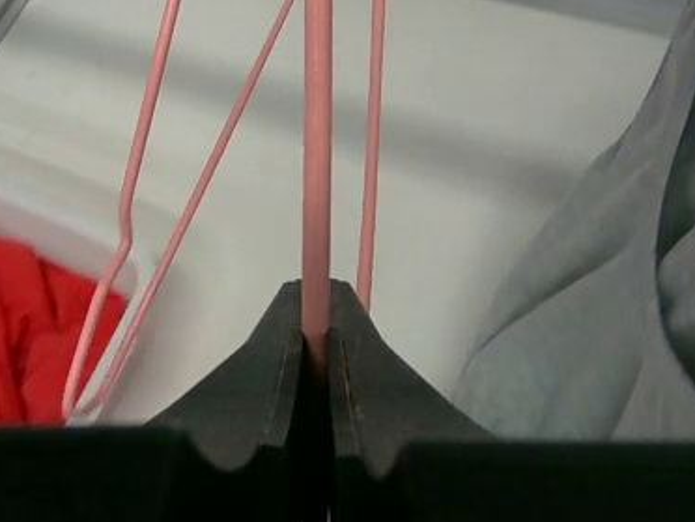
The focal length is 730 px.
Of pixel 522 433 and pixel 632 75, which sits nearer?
pixel 522 433

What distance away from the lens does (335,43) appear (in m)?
0.682

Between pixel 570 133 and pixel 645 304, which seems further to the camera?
pixel 570 133

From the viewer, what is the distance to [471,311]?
57.6 centimetres

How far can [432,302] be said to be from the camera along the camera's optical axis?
58.3 cm

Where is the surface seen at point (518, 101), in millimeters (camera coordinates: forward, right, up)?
(635, 149, 140)

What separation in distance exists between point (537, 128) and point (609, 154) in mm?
239

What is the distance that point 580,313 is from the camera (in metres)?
0.389

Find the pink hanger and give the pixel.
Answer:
(316, 38)

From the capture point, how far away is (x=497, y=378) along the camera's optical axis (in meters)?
0.470

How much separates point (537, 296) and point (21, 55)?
59.1cm

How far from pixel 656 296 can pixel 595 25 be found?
0.412 metres

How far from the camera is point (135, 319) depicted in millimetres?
496

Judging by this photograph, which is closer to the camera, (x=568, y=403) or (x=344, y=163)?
(x=568, y=403)

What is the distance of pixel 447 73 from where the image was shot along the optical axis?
65.5 centimetres

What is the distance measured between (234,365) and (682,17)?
0.309 m

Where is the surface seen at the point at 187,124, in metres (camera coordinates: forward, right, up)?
(0.673, -0.150, 0.128)

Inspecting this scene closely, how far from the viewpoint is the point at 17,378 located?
21.72 inches
